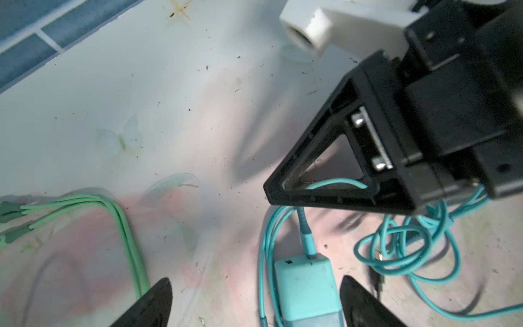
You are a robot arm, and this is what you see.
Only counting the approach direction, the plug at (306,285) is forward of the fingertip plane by 1.1in.
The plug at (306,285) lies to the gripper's right.
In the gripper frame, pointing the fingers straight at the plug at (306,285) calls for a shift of 1.6in to the right and 1.6in down.
